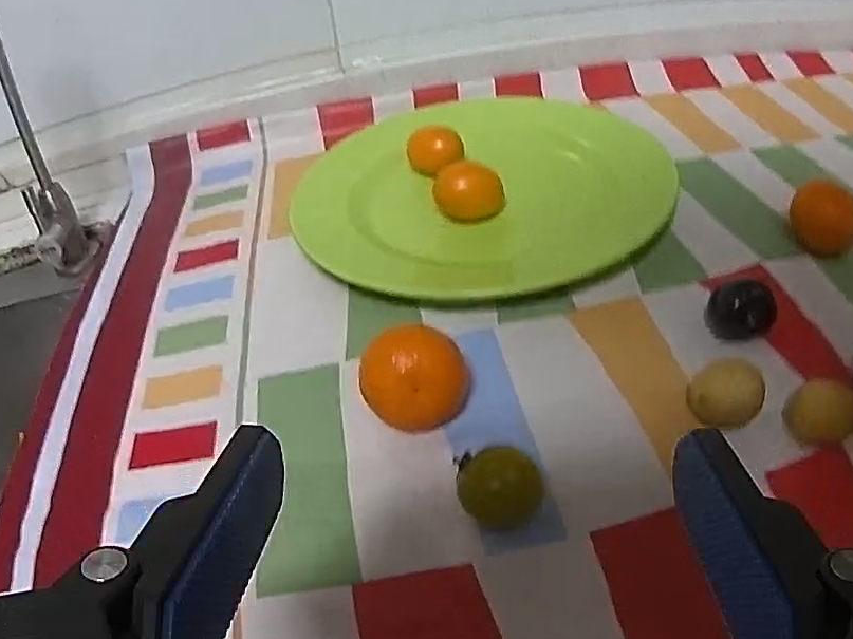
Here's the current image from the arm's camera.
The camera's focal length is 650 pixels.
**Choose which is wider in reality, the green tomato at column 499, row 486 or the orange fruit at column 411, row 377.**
The orange fruit.

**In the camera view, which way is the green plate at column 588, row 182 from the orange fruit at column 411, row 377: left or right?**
Right.

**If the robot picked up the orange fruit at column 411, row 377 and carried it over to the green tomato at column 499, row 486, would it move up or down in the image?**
Down.

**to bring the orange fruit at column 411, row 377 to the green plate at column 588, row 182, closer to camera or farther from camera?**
Farther.

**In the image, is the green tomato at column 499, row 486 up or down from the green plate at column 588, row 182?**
Down.

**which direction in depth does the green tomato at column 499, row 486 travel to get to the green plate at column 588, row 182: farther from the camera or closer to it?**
Farther.

